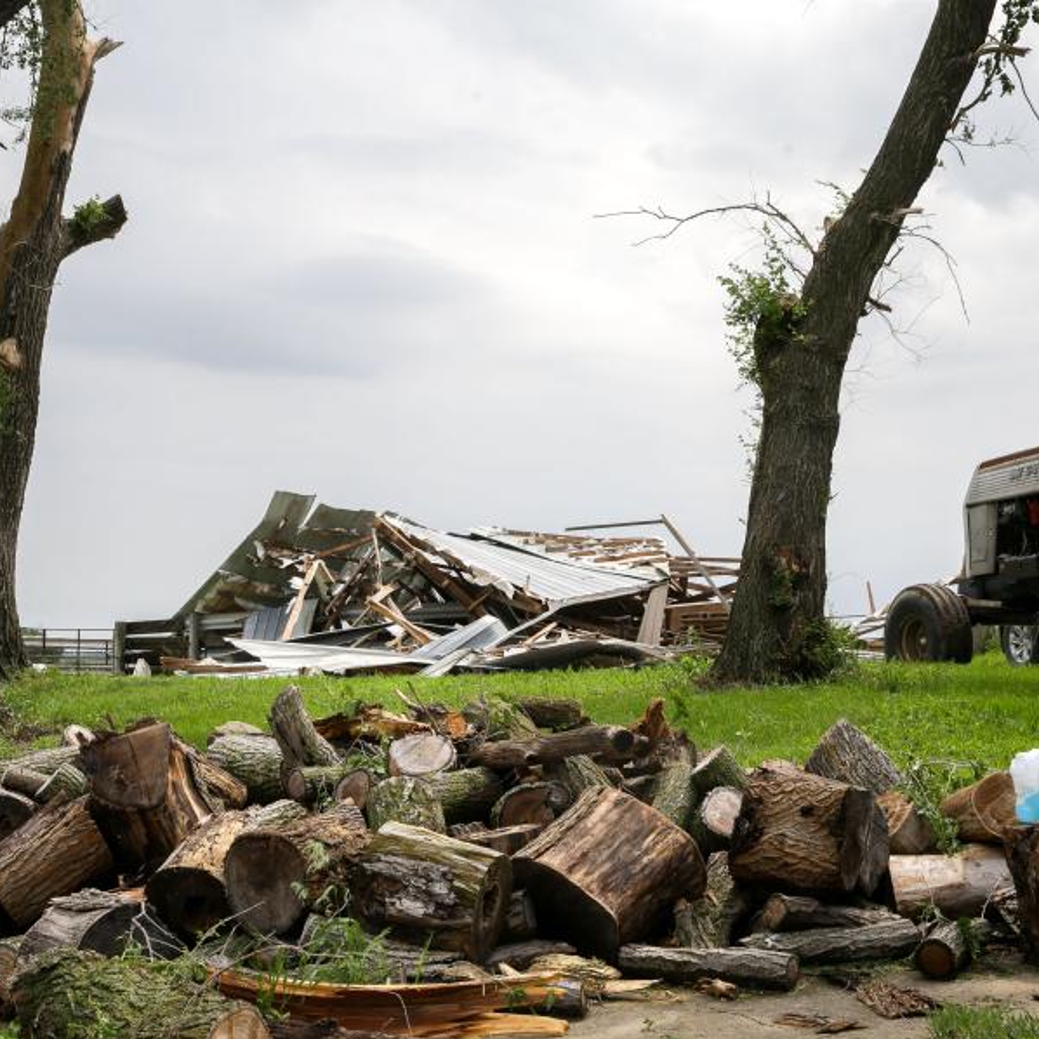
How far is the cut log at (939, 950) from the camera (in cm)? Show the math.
Endpoints: (943, 920), (943, 980)
Actual size ≈ 27.2 cm
Apparent size = 980 - 920 = 60 px
Focal length ≈ 1420 px
Depth = focal length × actual size / apparent size = 1420 × 27.2 / 60 = 643.7 cm
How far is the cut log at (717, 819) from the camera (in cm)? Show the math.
Endpoints: (725, 785), (705, 853)
Actual size ≈ 36.7 cm
Apparent size = √((725 - 705)² + (853 - 785)²) = 71 px
Depth = focal length × actual size / apparent size = 1420 × 36.7 / 71 = 734.0 cm
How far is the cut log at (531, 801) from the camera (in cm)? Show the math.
Endpoints: (490, 811), (560, 808)
Actual size ≈ 37.7 cm
Apparent size = √((560 - 490)² + (811 - 808)²) = 70 px
Depth = focal length × actual size / apparent size = 1420 × 37.7 / 70 = 764.8 cm
